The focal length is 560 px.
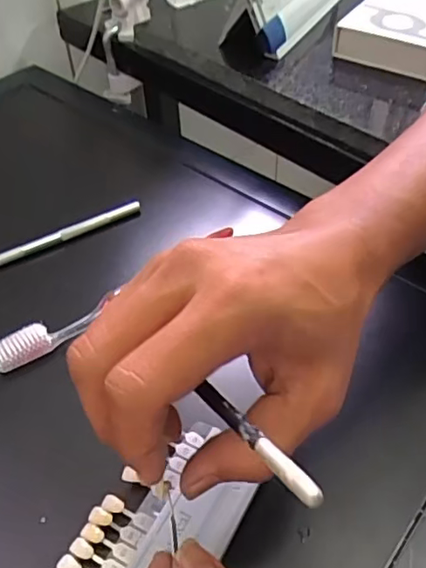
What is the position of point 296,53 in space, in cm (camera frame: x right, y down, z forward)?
(7.4, -20.4, 48.9)

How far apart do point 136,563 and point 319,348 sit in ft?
0.48

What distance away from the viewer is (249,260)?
21.5 centimetres

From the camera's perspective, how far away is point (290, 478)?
15.4 centimetres

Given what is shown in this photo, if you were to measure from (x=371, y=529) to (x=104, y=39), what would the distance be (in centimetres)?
53.2

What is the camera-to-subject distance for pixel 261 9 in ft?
1.52

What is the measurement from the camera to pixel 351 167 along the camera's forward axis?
42.8 centimetres

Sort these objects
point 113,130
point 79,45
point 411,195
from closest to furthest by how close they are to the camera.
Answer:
point 411,195 < point 113,130 < point 79,45

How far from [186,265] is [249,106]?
30.3 cm

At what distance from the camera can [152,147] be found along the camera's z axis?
0.54 m

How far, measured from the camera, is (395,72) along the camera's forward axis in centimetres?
47.6

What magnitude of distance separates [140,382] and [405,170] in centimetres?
18.4

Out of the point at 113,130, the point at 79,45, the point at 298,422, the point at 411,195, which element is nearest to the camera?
the point at 298,422

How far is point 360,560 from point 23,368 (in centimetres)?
34.1

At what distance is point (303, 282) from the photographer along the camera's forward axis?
21.9 centimetres

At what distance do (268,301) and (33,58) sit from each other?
53.9 centimetres

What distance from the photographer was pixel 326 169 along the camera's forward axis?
1.463 ft

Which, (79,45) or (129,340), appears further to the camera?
(79,45)

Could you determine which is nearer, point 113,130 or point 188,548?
point 188,548

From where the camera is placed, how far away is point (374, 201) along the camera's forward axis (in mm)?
275

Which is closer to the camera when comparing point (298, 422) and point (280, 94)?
point (298, 422)

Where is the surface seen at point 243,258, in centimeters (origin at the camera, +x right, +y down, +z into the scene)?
(1.2, -1.0, 21.6)

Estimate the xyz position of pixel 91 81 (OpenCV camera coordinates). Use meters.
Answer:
(-0.130, -0.218, 0.614)
